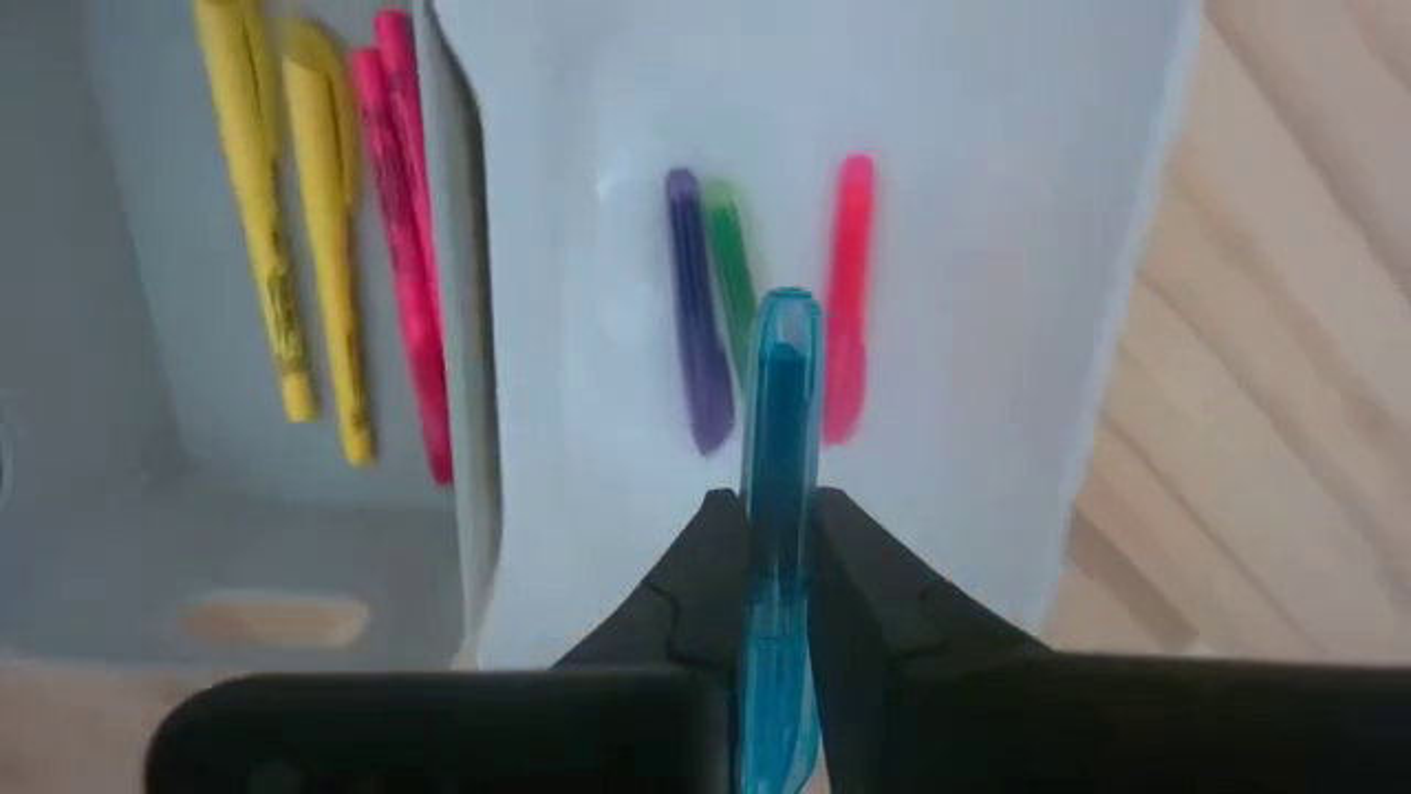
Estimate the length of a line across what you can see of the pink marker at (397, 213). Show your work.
Physical size: about 13.4 cm
Opposite edges: (366, 50), (450, 479)
Size in pixels = sqrt((450 - 366)^2 + (479 - 50)^2) = 437 px
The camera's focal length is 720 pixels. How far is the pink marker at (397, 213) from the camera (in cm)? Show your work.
Distance = focal length * physical size / size in pixels = 720 * 13.4 / 437 = 22.1 cm
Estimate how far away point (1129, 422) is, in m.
0.240
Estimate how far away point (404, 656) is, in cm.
18.9
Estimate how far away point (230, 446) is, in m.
0.250
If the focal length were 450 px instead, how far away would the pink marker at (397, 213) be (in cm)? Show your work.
Distance = focal length * physical size / size in pixels = 450 * 13.4 / 437 = 13.8 cm
